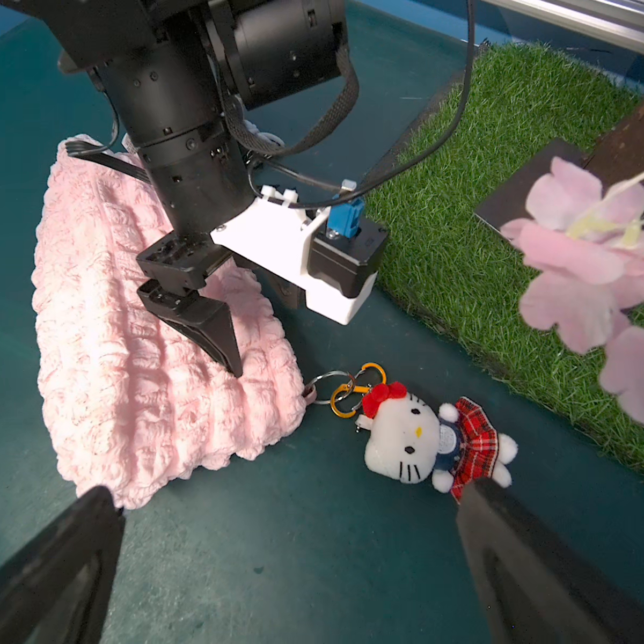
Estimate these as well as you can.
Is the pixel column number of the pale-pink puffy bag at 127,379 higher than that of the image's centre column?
no
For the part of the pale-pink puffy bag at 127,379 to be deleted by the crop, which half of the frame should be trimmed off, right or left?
left
